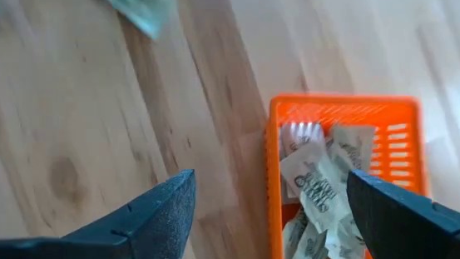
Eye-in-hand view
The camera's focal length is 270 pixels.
Operator: How much distance separates the camera from the pale sachet near 310,174?
Robot: approx. 19.8 centimetres
Operator: Figure out the length of the pale sachet near 310,174.
Robot: approx. 5.4 centimetres
Operator: Length of the straight line joining the pale sachet near 310,174 and the orange basket near 384,112?
Robot: approx. 7.4 centimetres
